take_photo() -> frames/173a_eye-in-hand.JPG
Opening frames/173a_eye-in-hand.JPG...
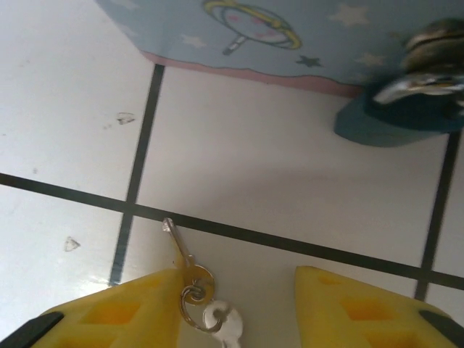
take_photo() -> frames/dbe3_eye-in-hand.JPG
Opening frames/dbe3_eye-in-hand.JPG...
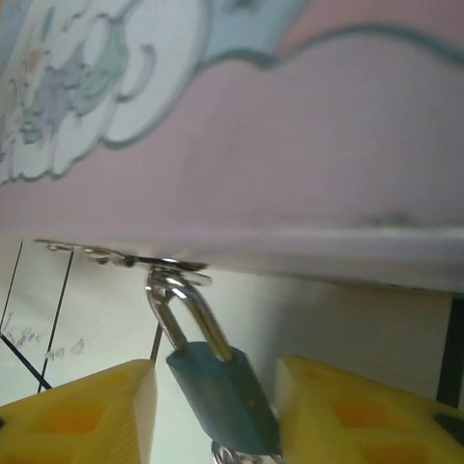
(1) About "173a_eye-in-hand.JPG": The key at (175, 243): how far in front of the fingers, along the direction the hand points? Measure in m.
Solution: 0.009 metres.
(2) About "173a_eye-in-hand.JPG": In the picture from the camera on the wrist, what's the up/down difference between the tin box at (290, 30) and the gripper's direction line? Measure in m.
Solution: Up by 0.073 metres.
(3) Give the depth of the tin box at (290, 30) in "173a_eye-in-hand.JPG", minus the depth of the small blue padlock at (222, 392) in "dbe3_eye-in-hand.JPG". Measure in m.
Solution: -0.024 metres.
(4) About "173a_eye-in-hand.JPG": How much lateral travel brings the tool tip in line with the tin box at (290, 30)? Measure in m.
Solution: Right by 0.010 metres.
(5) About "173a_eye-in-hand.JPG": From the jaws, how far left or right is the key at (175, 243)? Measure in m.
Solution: Left by 0.021 metres.
